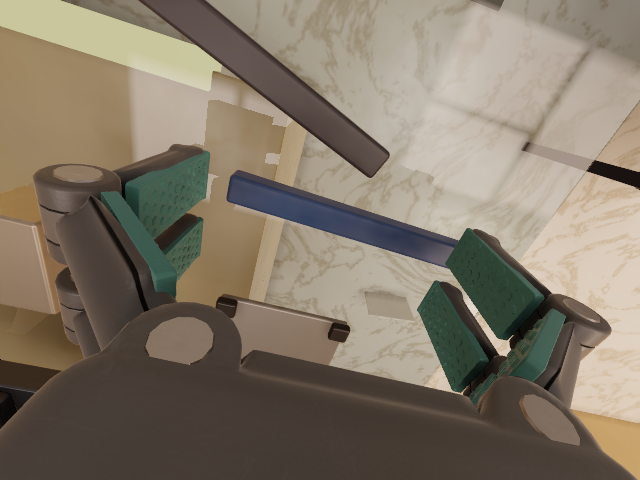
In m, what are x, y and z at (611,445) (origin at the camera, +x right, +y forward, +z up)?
(1.465, 1.407, -1.033)

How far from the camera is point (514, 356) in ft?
0.217

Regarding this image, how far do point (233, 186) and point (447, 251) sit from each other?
0.110 meters

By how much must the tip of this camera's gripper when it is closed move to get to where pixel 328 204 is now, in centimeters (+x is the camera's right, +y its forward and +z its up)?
(0.0, 0.4, 1.7)

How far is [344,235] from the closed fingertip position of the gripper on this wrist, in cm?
1.4

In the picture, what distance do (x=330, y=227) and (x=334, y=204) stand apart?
1.1 centimetres

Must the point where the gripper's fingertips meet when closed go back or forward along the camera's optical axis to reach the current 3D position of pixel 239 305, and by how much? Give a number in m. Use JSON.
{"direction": "forward", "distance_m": 0.040}

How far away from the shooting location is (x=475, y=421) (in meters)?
0.041

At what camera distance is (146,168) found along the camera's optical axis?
0.080 metres

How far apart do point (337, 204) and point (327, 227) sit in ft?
0.040

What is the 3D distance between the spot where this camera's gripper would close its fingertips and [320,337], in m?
0.081

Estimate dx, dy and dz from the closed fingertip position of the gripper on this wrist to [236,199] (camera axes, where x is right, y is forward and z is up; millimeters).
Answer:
(-43, 2, 19)

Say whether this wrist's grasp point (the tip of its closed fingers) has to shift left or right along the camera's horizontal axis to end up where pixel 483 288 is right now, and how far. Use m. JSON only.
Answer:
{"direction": "right", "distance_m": 0.058}

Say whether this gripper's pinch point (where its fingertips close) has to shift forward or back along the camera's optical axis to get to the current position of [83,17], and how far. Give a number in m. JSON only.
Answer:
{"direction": "forward", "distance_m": 0.028}

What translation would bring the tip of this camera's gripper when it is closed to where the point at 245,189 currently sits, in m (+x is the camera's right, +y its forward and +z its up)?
(-0.038, -0.001, 0.024)

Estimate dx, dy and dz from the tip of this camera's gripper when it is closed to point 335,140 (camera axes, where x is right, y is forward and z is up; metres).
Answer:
(0.003, -0.012, 0.042)

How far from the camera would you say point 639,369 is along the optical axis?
137.9 cm

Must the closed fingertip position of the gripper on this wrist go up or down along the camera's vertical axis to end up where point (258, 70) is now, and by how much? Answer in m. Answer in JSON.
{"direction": "up", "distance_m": 0.065}

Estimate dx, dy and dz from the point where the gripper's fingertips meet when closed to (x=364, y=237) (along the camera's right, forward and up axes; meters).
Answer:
(0.019, 0.010, 0.002)

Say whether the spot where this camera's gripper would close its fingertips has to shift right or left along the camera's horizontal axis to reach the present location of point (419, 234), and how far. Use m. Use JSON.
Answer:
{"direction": "right", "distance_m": 0.046}
